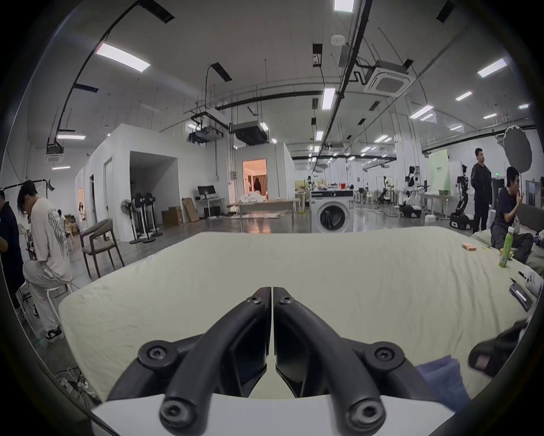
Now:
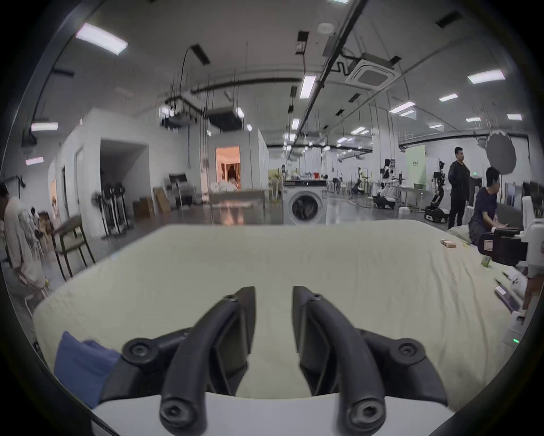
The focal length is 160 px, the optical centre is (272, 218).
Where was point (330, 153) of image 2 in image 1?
[355, 163]
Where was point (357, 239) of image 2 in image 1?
[386, 244]
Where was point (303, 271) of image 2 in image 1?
[339, 271]
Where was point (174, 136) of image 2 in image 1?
[202, 150]
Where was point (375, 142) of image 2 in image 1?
[399, 149]
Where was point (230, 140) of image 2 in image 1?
[256, 153]
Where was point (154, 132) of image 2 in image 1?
[182, 146]
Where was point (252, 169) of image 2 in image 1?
[279, 180]
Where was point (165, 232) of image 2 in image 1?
[201, 238]
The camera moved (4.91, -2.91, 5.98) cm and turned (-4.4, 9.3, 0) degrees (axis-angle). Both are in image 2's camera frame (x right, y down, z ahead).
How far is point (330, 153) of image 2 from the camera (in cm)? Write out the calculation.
Same point in image 1: (355, 163)
Lens distortion: too large to triangulate
Depth by eye ~ 728.6 cm
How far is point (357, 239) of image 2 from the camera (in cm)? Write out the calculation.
Same point in image 1: (386, 244)
Lens distortion: too large to triangulate
Depth by eye ~ 74.0 cm
